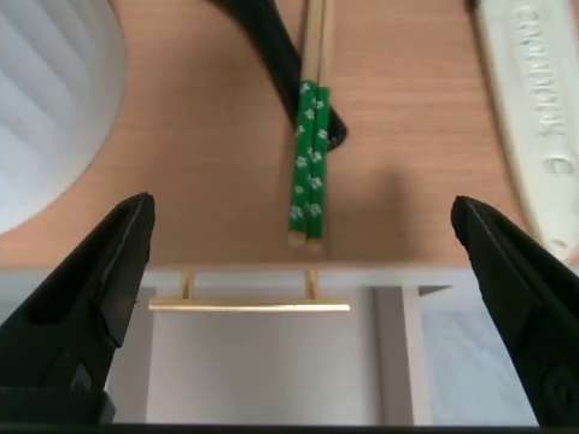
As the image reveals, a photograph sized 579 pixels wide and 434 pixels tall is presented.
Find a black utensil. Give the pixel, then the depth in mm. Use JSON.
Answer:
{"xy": [278, 54], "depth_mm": 195}

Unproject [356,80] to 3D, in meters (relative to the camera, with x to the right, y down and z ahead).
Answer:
(0.035, -0.072, 0.207)

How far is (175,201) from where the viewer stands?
0.18 m

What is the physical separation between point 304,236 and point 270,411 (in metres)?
0.44

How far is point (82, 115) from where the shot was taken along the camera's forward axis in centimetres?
16.2

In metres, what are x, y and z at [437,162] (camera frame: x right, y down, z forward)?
(0.070, -0.026, 0.190)

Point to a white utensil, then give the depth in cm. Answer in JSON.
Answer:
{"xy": [545, 121], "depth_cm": 18.5}

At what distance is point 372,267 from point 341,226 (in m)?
0.02

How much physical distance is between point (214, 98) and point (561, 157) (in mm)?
165

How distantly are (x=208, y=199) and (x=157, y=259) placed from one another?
0.04 meters

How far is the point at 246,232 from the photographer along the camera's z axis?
17.6 cm

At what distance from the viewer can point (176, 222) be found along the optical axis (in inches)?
6.98

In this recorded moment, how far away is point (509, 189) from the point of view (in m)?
0.18

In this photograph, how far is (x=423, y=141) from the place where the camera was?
0.19m

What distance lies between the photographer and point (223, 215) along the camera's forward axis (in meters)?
0.18

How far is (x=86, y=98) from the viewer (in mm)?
161
